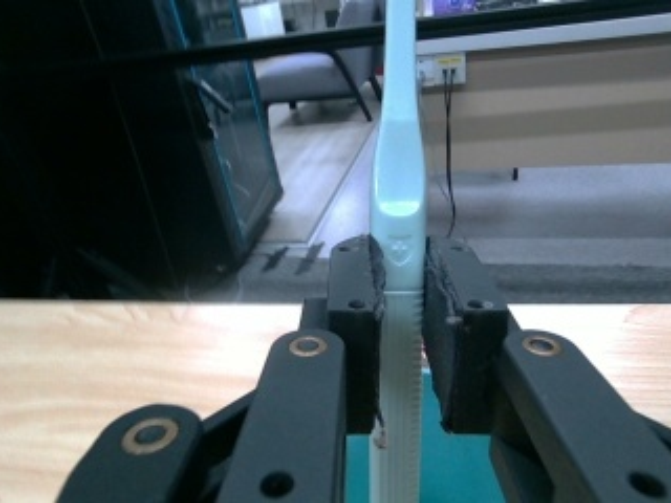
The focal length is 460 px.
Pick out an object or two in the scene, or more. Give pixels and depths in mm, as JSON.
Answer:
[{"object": "toothbrush", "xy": [397, 200], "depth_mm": 91}]

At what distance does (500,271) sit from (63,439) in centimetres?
134.0

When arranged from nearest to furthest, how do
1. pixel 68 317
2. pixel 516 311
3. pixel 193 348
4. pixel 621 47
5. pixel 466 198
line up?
pixel 516 311 < pixel 193 348 < pixel 68 317 < pixel 621 47 < pixel 466 198

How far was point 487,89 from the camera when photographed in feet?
3.999

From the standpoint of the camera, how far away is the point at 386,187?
0.300 feet

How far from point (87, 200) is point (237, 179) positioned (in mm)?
498

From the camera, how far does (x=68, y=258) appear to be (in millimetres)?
1393

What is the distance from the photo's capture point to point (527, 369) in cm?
6.4

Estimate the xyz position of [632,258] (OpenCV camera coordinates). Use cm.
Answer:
(94.3, 2.3, 138.7)

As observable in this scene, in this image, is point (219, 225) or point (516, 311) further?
point (219, 225)

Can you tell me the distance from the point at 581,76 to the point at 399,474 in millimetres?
1291

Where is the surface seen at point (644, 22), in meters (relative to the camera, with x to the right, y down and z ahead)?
(0.713, -0.530, 1.001)

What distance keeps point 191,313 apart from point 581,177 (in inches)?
76.72

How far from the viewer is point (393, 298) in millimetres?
94

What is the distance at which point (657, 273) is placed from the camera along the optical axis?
4.282 ft

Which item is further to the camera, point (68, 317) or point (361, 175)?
point (361, 175)

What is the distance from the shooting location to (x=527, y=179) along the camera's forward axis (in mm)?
1980

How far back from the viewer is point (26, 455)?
31.3 cm
